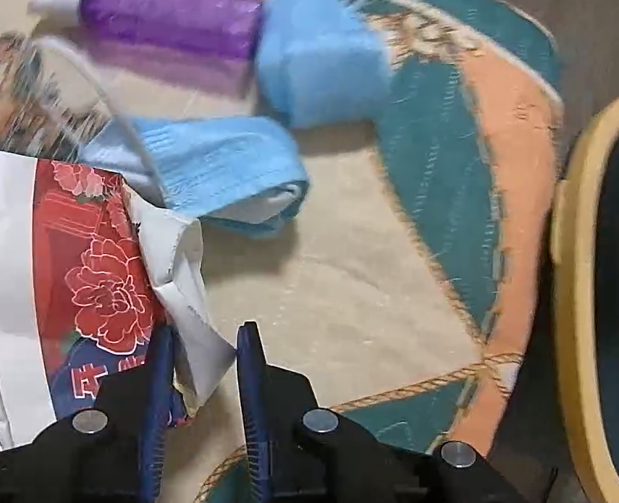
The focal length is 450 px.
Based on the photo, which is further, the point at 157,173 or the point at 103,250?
the point at 157,173

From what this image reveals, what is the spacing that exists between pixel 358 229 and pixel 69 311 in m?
0.12

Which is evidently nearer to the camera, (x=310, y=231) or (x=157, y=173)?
(x=157, y=173)

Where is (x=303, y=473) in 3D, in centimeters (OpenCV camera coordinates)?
(0.1, 3.9, 7.2)

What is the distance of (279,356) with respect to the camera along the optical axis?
17.1 centimetres

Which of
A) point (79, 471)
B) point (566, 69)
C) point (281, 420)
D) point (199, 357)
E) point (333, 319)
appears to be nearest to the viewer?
point (79, 471)

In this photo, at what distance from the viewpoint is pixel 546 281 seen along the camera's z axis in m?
0.20

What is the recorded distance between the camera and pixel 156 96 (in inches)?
7.44

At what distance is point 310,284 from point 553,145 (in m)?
0.16

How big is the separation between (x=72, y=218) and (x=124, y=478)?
0.275ft

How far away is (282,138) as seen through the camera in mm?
161

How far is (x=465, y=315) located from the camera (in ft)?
0.61

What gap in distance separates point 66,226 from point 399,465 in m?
0.11

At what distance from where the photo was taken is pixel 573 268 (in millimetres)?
175

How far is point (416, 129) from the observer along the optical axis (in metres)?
0.20

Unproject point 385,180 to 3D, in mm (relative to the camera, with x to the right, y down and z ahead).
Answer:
(34, -31, 194)

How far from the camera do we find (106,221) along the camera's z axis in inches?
4.86

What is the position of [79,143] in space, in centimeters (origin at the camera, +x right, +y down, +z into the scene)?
(-10.2, -4.9, 17.8)

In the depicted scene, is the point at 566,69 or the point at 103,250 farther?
the point at 566,69

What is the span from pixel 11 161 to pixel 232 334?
103 millimetres

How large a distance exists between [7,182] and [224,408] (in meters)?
0.11

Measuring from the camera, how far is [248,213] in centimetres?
15.4

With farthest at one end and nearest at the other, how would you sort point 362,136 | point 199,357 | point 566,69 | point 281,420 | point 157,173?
point 566,69
point 362,136
point 157,173
point 199,357
point 281,420
